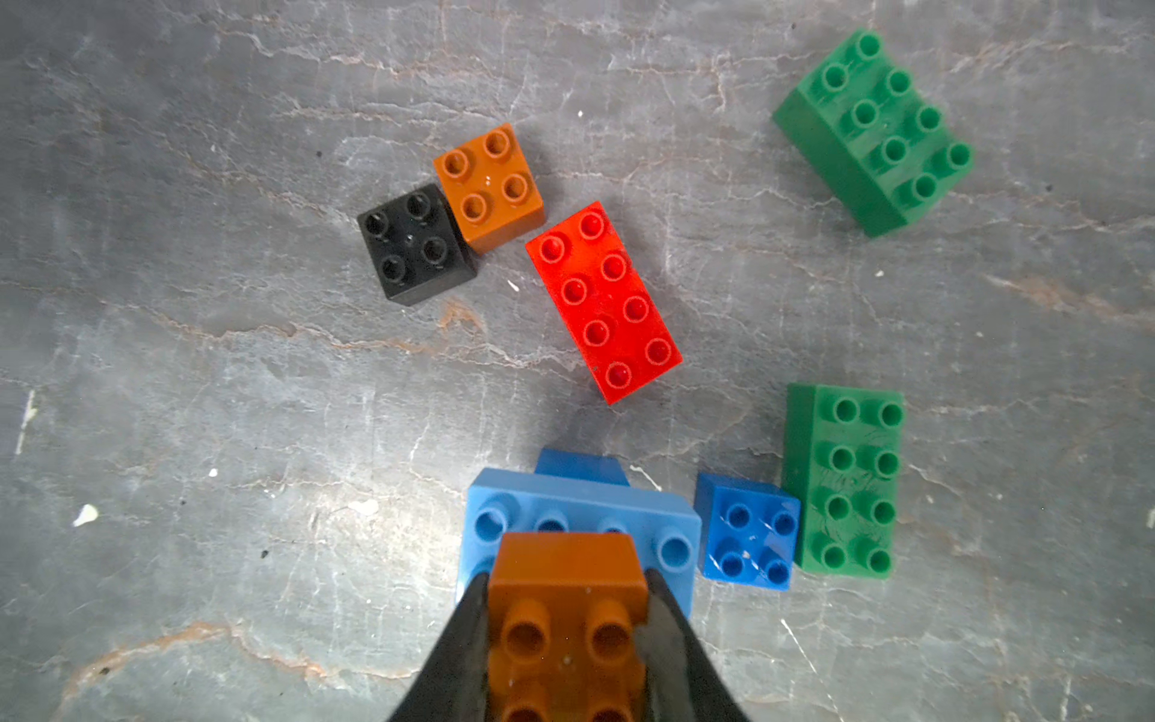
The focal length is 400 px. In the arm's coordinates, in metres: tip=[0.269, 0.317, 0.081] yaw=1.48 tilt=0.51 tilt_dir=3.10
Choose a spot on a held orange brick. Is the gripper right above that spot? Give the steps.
Held orange brick: at (566, 563)
Spot straight below the gripper: (568, 590)
Gap right in the picture ≈ -0.001 m
Gap up in the picture ≈ 0.011 m
Picture right, in the arm's axes = (cos(yaw), sin(yaw)) = (cos(1.48), sin(1.48)) = (0.091, 0.996)
Picture up, in the arm's axes = (-sin(yaw), cos(yaw)) = (-0.996, 0.091)
Move = gap right × picture right + gap up × picture up = -0.001 × (0.091, 0.996) + 0.011 × (-0.996, 0.091) = (-0.011, 0.000) m
New position = tip + move = (0.269, 0.317) + (-0.011, 0.000) = (0.258, 0.317) m
Length of the move = √((-0.011)² + 0.000²) = 0.011 m
Lined up (within 0.02 m)? 0.011 < 0.02, so yes
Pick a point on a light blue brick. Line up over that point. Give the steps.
Light blue brick: at (676, 530)
Spot straight below the gripper: (568, 590)
Gap right in the picture ≈ 0.028 m
Gap up in the picture ≈ 0.010 m
Picture right, in the arm's axes = (cos(yaw), sin(yaw)) = (cos(1.48), sin(1.48)) = (0.091, 0.996)
Picture up, in the arm's axes = (-sin(yaw), cos(yaw)) = (-0.996, 0.091)
Move = gap right × picture right + gap up × picture up = 0.028 × (0.091, 0.996) + 0.010 × (-0.996, 0.091) = (-0.007, 0.029) m
New position = tip + move = (0.269, 0.317) + (-0.007, 0.029) = (0.262, 0.346) m
Length of the move = √((-0.007)² + 0.029²) = 0.030 m
Lined up already (within 0.02 m)? 0.030 ≥ 0.02, so no
